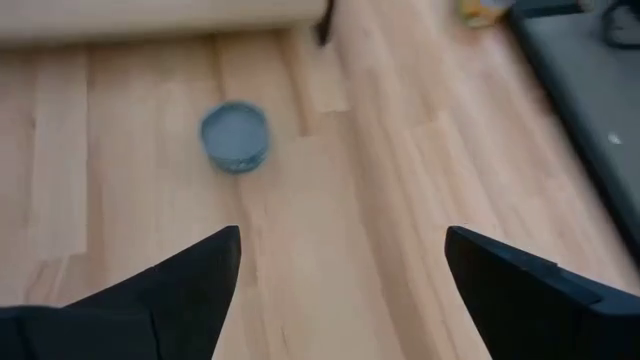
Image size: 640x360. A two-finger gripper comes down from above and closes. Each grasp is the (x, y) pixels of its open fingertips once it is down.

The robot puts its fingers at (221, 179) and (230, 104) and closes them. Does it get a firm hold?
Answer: Yes

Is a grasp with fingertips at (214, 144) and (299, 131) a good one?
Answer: No

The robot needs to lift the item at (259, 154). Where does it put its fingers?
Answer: [[192, 148], [278, 134]]

